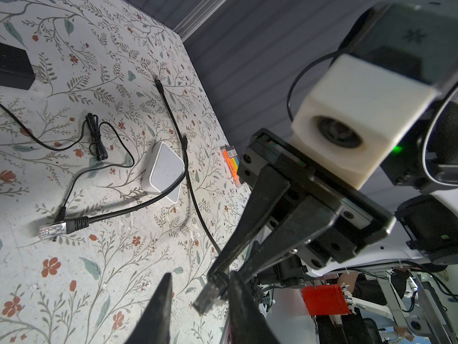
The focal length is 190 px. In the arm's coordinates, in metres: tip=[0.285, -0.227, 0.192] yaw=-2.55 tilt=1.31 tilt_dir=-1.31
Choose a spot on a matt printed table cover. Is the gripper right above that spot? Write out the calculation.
Matt printed table cover: pixel (14, 178)
Spot straight below the gripper: (52, 313)
Offset right in the image ≈ -0.080 m
Offset up in the image ≈ 0.100 m
Image right, in the arm's axes = (cos(yaw), sin(yaw)) = (cos(-2.55), sin(-2.55)) = (-0.830, -0.558)
Image up, in the arm's axes = (-sin(yaw), cos(yaw)) = (0.558, -0.830)
Move = offset right × image right + offset up × image up = -0.080 × (-0.830, -0.558) + 0.100 × (0.558, -0.830) = (0.122, -0.038) m
Target = tip + move = (0.285, -0.227) + (0.122, -0.038) = (0.407, -0.265) m
Length of the move = √(0.122² + (-0.038)²) = 0.128 m
Lined up (within 0.02 m)? 0.128 ≥ 0.02, so no
